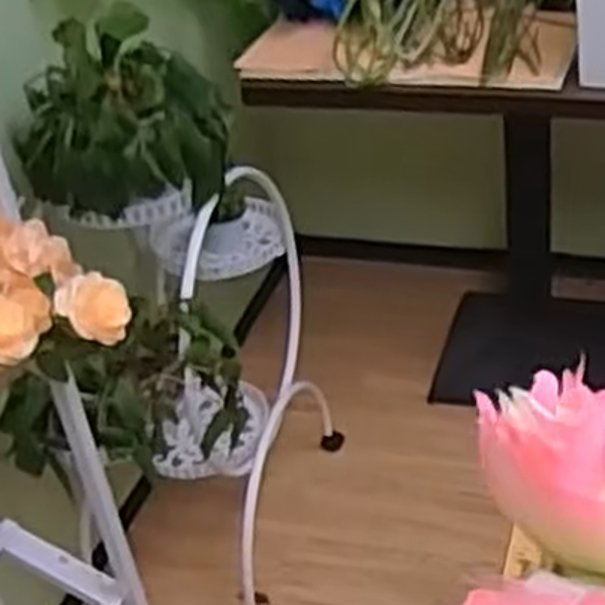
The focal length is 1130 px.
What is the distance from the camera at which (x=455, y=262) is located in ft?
8.009

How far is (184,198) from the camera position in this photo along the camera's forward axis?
1.633 metres

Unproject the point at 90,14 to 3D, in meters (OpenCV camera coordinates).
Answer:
(-0.303, -0.413, 1.742)

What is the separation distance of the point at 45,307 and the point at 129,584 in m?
0.522

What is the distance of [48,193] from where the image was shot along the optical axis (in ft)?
5.318

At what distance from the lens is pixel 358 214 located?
2446mm

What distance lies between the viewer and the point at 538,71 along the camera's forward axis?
184.9 centimetres

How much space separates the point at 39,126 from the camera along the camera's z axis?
5.300 ft

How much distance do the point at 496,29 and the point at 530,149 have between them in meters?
0.358

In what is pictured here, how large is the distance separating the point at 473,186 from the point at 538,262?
21.4cm

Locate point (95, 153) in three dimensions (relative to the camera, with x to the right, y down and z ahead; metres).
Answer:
(-0.270, -0.192, 1.561)

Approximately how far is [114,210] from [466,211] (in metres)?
0.902

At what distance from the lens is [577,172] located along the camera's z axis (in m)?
2.285

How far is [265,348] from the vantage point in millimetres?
2649

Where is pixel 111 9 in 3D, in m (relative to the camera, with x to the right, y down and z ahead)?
(-0.268, -0.414, 1.717)

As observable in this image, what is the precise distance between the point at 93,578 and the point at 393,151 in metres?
1.180

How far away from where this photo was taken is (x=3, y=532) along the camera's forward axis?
4.852 feet

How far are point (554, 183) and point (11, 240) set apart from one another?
4.533 feet
